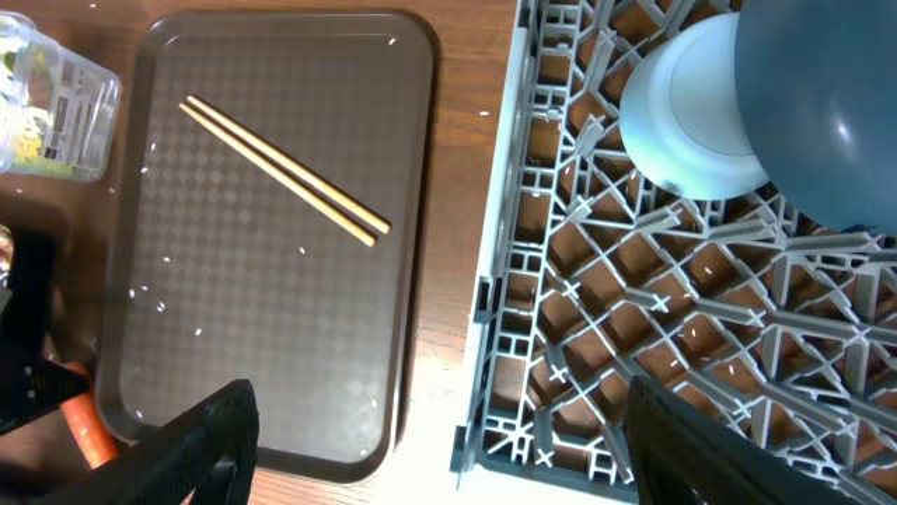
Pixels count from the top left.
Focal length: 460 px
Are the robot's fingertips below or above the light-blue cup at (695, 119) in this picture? below
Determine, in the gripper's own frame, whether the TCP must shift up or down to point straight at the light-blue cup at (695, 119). up
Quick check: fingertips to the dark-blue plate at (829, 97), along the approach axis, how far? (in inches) approximately 6.8 inches
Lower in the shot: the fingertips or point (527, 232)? the fingertips
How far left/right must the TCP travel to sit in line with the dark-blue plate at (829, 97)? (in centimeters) 19.6 centimeters right
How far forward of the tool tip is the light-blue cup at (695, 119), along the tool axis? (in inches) approximately 8.0 inches
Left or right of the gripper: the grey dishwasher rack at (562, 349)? right
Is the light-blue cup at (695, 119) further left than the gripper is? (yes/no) no
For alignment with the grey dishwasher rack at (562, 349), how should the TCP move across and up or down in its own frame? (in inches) 3.7 inches right and 6.0 inches down
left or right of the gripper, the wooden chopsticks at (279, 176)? left
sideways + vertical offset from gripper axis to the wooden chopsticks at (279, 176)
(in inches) 6.0 inches left and 1.6 inches down
